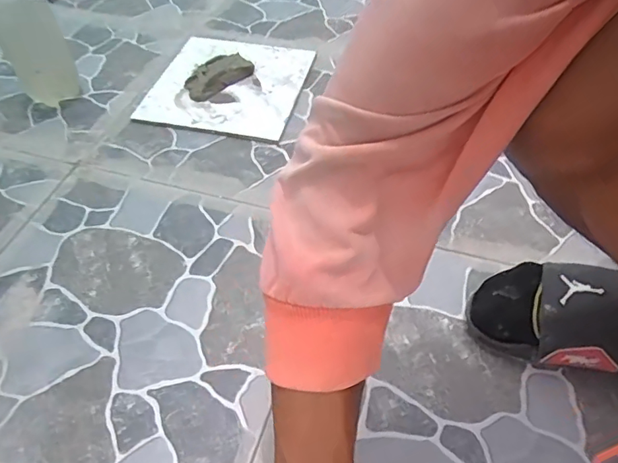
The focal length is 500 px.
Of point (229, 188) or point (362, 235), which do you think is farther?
point (229, 188)

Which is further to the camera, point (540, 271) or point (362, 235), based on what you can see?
point (540, 271)

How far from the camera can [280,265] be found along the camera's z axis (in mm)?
294

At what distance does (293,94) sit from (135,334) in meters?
0.476

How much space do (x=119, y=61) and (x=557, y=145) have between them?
782 millimetres

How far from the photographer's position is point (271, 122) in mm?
754

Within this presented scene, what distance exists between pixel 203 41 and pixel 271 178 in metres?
0.338

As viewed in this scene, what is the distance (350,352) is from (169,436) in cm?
26.9

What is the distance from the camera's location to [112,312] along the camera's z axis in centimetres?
55.4

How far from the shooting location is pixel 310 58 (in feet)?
2.841

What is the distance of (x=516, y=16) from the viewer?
0.189m

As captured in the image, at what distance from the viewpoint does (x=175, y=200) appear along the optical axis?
65.7 centimetres

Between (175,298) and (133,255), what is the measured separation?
0.084 metres

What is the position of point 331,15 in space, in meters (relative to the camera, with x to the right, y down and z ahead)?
(0.043, -0.427, 0.981)

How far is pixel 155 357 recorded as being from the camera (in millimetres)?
521

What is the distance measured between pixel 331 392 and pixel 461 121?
168 millimetres

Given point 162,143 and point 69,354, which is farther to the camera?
point 162,143

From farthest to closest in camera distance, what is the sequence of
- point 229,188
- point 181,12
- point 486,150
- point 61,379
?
point 181,12, point 229,188, point 61,379, point 486,150

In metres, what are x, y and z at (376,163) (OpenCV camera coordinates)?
(0.035, -0.035, 0.259)

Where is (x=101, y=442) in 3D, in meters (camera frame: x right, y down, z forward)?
(-0.197, 0.200, 0.465)

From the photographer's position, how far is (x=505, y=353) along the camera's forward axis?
526mm

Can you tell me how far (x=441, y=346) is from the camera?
0.533 m

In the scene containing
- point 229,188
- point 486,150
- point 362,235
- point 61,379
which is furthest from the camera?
point 229,188
